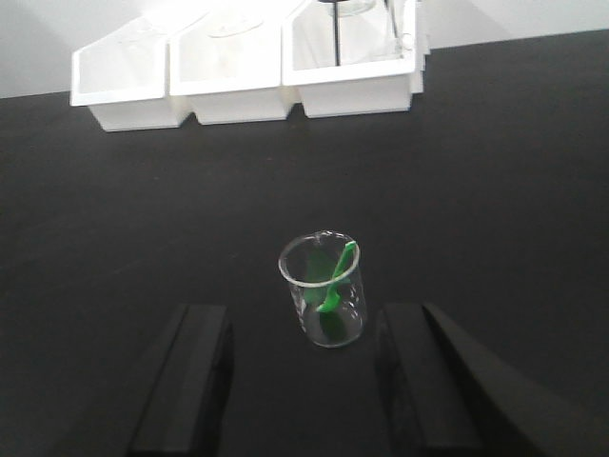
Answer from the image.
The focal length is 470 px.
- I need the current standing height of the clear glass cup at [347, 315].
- Its top is 63 mm up.
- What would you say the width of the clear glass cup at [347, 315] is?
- It measures about 43 mm.
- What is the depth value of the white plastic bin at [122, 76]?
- The depth is 712 mm.
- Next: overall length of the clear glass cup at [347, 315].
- It's 73 mm long.
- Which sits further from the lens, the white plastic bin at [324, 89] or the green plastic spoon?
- The white plastic bin is farther.
